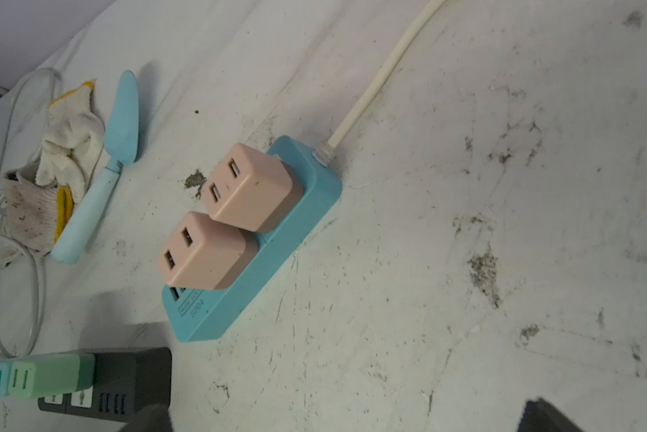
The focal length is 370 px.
Rotate the picture 90 degrees clockwise. Does the mint-green cube-shaped plastic plug end up above or below the blue power strip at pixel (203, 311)?

Above.

Rejecting the object shown higher in the frame, which of the mint-green cube-shaped plastic plug or the blue power strip would be chosen?

The mint-green cube-shaped plastic plug.

Shifting the mint-green cube-shaped plastic plug which way, right or left in the camera view, would widen the horizontal gap between it and the blue power strip?

Left.

